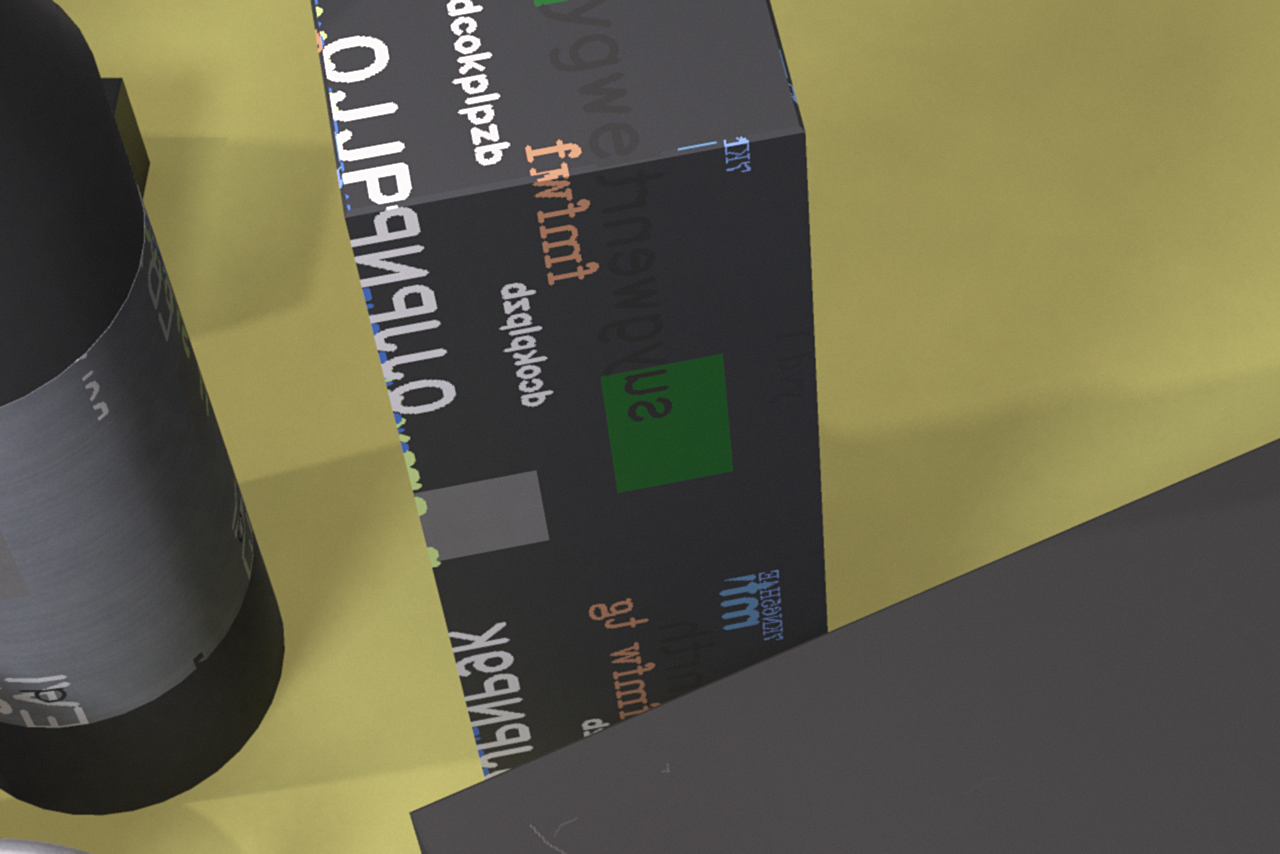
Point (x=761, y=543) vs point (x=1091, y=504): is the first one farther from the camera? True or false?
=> false
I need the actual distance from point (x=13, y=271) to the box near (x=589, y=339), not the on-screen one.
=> I'd say 0.097 m.
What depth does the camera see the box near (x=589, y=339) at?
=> Depth: 0.523 m.
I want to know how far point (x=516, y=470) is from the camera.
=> The camera is 0.551 m from point (x=516, y=470).
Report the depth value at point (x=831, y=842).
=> Approximately 0.561 m.
